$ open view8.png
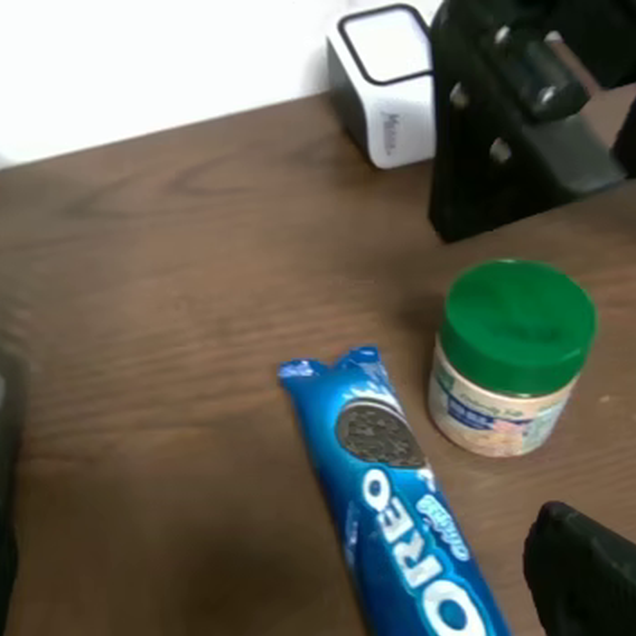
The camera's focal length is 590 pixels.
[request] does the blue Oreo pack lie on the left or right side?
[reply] right
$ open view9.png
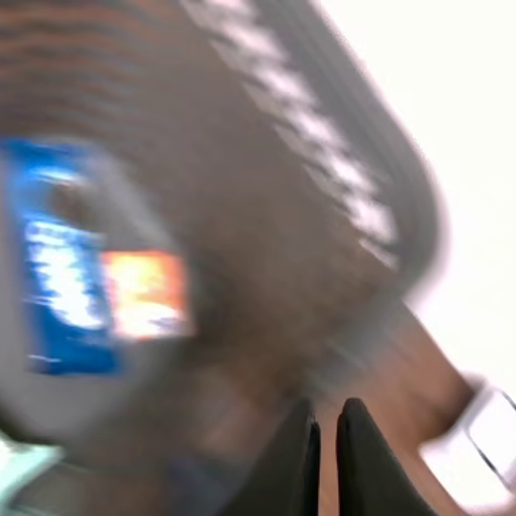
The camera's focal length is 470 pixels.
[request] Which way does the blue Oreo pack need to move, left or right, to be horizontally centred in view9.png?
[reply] right
